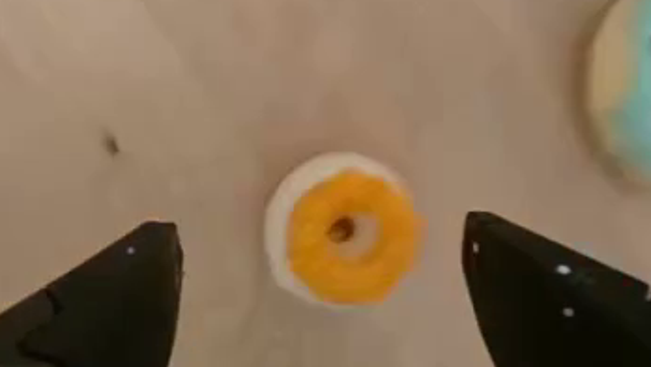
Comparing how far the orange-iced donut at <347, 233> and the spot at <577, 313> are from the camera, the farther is the orange-iced donut at <347, 233>.
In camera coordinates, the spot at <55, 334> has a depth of 61 millimeters.
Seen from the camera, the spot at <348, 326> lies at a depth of 211 millimeters.
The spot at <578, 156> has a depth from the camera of 222 millimeters.
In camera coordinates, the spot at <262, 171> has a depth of 195 millimeters.
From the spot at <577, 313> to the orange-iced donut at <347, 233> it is 111 millimeters.
